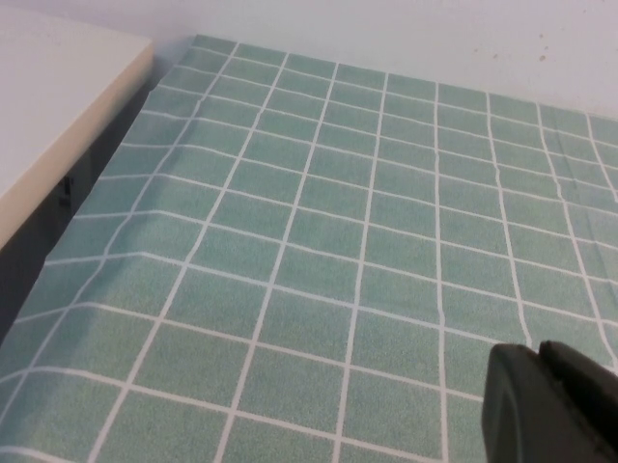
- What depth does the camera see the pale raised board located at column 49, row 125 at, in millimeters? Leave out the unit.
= 435
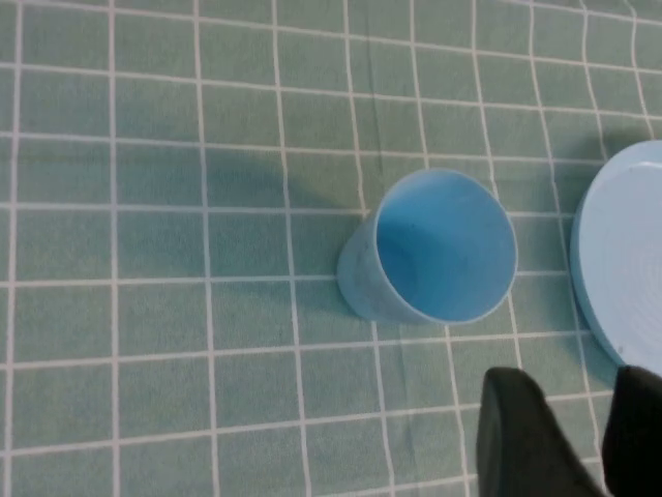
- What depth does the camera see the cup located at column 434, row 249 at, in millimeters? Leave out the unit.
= 398
